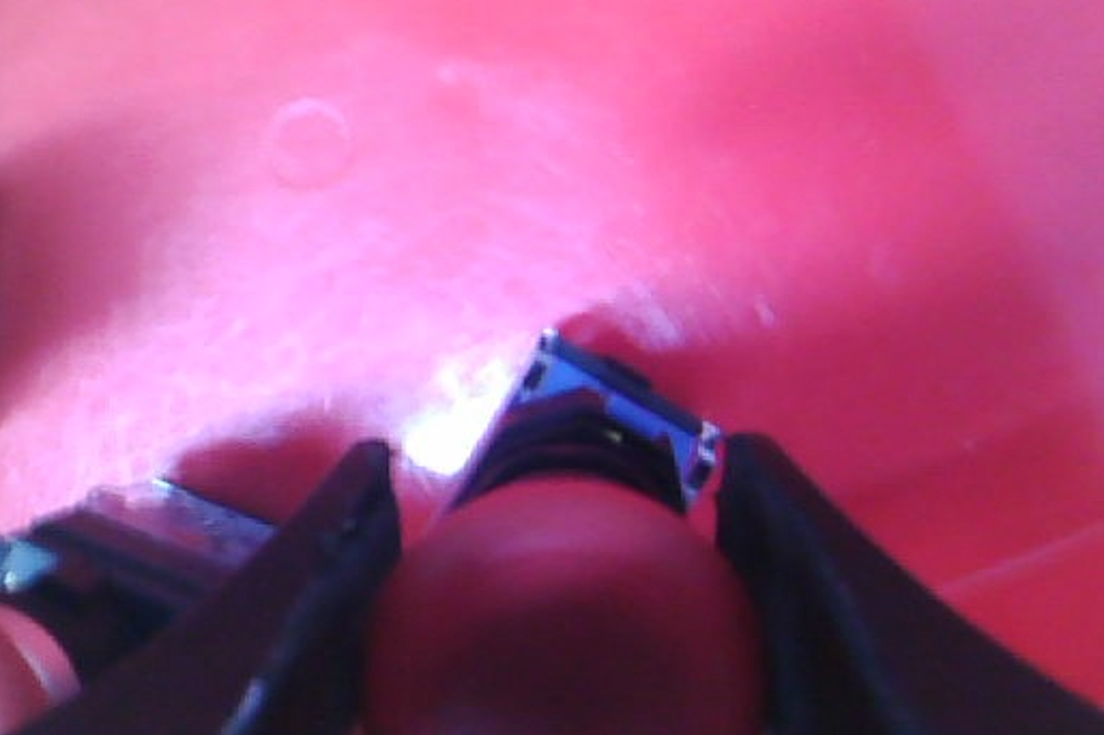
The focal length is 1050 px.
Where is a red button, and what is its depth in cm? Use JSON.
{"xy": [568, 637], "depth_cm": 8.7}
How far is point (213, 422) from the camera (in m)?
0.18
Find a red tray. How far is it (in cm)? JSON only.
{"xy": [585, 67], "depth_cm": 18.1}
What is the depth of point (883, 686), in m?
0.07
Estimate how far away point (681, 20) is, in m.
0.18
